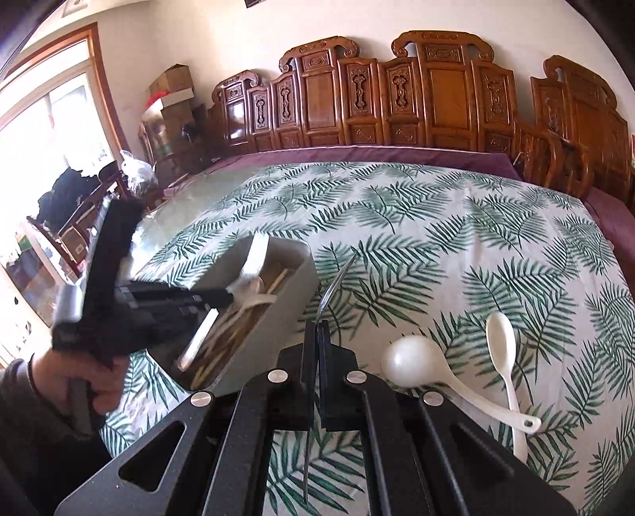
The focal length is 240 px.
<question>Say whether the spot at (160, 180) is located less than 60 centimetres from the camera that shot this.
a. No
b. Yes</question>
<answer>a</answer>
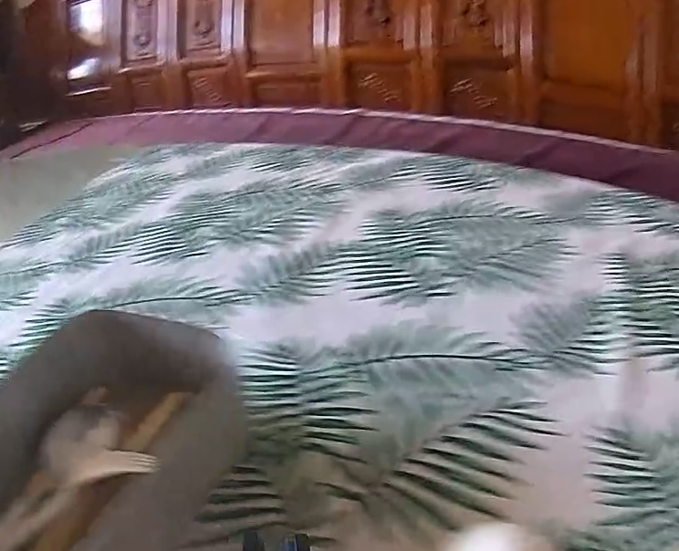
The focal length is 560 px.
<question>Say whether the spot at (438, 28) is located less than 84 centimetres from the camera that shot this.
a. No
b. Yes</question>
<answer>a</answer>
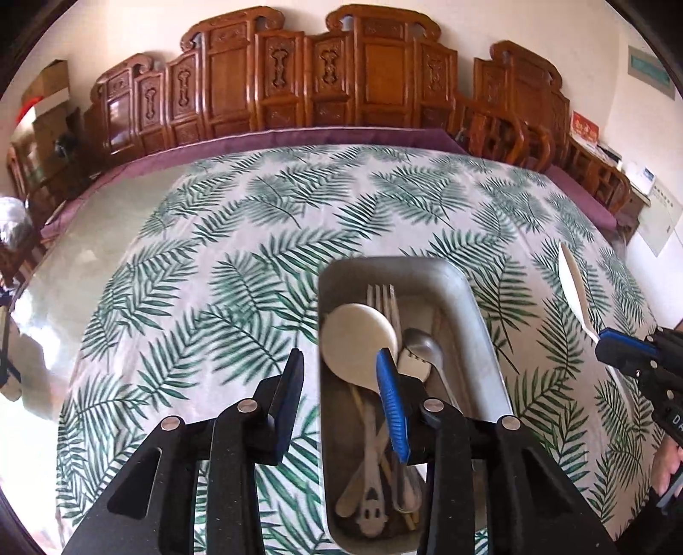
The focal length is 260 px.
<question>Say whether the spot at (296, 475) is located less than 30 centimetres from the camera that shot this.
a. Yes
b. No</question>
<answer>a</answer>
